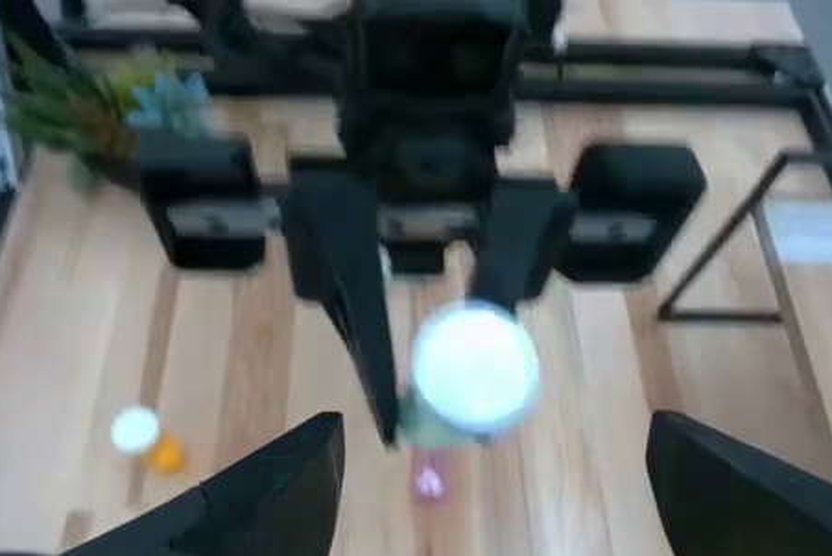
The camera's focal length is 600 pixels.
**Estimate the sideways and vertical offset of the white cap seen at <475, 359> from the gripper's line of sight. In mm, please.**
Left: 4 mm, then up: 10 mm.

